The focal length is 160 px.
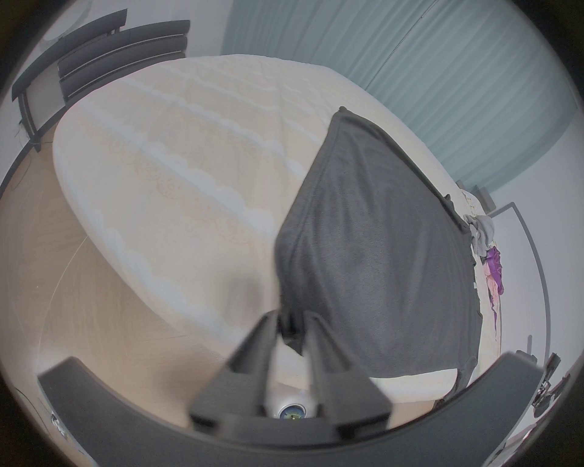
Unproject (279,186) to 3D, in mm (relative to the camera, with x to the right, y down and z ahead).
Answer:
(-10, -41, 133)

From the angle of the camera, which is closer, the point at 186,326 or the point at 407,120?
the point at 186,326

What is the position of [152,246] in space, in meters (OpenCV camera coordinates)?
(-0.090, 0.009, 0.082)

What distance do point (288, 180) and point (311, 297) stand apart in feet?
0.332

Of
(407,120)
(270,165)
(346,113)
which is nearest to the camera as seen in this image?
(270,165)

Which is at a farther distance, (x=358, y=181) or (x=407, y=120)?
(x=407, y=120)

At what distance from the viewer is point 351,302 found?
0.358 feet

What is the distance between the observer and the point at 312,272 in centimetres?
10.9

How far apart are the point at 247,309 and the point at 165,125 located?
0.610 ft

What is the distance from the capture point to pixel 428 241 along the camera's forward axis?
20.6 cm

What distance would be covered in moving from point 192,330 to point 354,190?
19.4 cm

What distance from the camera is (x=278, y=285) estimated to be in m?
0.104

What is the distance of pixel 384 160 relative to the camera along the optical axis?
0.241 m

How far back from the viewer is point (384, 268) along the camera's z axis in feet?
0.450

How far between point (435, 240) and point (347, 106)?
39.0 cm

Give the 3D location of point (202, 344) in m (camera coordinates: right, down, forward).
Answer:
(-0.064, 0.080, 0.090)

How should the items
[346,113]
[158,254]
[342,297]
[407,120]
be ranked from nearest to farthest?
[158,254], [342,297], [346,113], [407,120]

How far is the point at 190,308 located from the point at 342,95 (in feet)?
2.043

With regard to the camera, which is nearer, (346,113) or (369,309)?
(369,309)

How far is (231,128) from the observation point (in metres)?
0.141

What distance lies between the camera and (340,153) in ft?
0.605

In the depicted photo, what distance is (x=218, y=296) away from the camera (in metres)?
0.088

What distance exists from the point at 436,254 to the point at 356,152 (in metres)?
0.210
